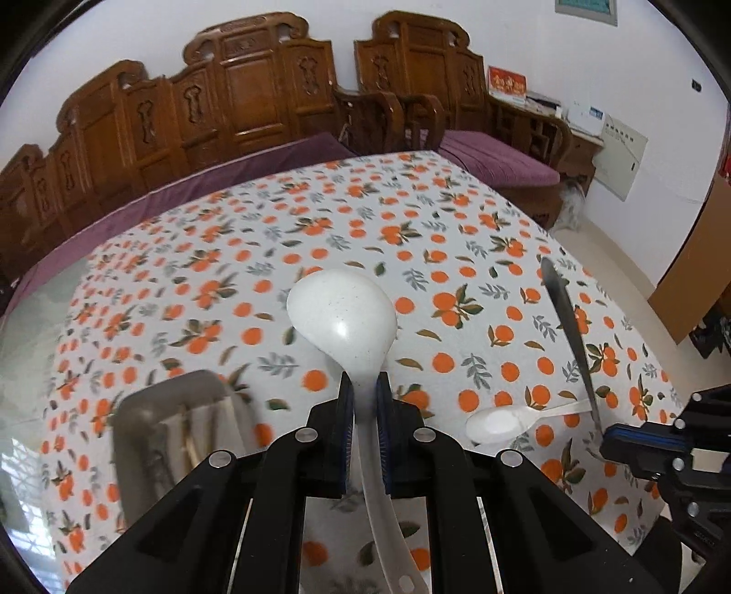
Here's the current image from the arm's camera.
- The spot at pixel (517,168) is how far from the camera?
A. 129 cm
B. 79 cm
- B
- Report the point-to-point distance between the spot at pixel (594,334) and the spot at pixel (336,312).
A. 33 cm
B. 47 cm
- A
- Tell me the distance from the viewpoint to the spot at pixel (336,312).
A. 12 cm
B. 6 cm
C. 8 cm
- A
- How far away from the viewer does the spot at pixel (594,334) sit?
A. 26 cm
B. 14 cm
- A
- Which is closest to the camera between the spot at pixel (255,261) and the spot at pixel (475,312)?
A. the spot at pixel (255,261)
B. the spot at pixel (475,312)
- B
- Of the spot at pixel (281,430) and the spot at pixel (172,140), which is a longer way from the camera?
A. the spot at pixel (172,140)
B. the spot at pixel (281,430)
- A
